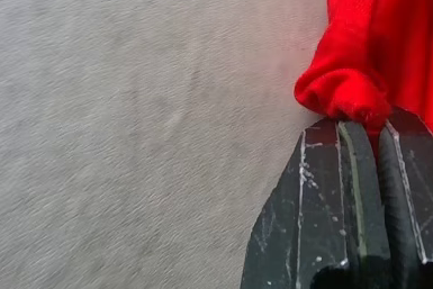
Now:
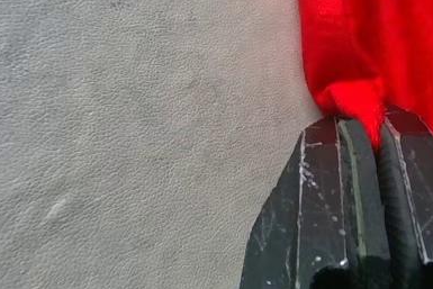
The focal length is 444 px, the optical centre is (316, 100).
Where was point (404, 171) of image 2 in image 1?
on the gripper
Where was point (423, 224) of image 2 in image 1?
on the gripper
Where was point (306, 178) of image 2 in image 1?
on the gripper
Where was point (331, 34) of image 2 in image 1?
moved
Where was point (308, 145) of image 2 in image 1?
on the gripper
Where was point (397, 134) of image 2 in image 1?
on the gripper
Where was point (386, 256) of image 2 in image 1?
on the gripper
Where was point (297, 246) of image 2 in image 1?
on the gripper
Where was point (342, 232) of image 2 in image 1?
on the gripper
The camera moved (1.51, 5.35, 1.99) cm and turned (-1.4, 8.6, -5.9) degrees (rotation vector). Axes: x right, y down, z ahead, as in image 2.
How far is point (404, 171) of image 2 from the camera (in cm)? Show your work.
Match in image 1: it moves with the camera, so can't triangulate
Depth ≈ 6.8 cm
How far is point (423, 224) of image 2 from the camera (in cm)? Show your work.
Match in image 1: it moves with the camera, so can't triangulate
Depth ≈ 6.1 cm
